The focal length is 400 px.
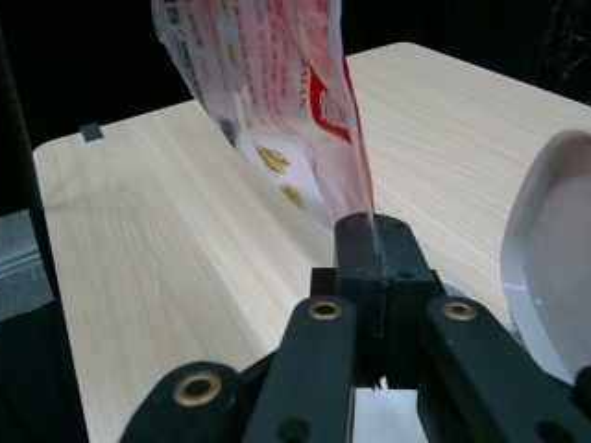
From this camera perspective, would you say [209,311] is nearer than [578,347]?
No

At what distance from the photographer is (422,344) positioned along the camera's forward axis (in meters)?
0.075

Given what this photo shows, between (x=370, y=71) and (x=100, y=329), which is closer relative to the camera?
(x=100, y=329)

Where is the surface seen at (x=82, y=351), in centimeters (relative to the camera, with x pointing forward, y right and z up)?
(28.0, -14.1, -8.7)

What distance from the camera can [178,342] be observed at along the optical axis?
0.277 m

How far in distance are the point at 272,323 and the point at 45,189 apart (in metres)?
0.305

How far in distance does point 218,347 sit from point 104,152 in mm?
320

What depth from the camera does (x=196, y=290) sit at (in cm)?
31.0

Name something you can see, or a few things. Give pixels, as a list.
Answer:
- film [283, 83]

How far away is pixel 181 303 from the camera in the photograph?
0.302m

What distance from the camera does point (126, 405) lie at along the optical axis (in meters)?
0.247

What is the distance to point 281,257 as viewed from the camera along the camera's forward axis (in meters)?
0.327

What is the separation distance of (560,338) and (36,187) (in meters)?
0.422

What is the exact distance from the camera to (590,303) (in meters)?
0.112

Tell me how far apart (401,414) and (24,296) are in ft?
4.015

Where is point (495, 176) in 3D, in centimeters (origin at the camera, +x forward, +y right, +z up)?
(37.9, 19.8, 4.5)

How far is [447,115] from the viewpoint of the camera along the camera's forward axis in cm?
48.0

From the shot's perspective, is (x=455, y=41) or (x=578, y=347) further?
(x=455, y=41)
